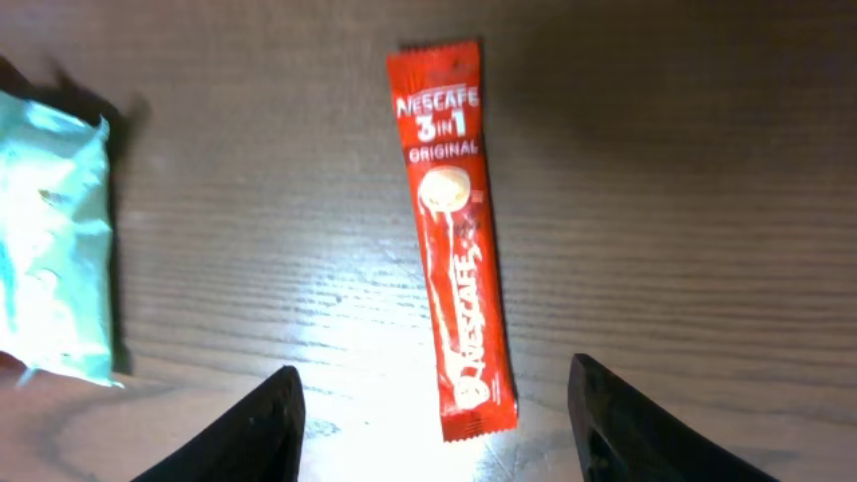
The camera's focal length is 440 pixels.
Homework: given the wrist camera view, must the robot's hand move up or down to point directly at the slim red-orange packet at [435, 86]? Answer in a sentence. Move up in the image.
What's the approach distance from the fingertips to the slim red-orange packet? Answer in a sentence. That'd be 9.1 cm.
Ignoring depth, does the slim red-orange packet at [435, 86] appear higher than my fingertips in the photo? Yes.
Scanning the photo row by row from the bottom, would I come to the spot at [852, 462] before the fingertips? Yes.
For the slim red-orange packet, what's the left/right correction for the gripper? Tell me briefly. 0.3 cm to the right, roughly.
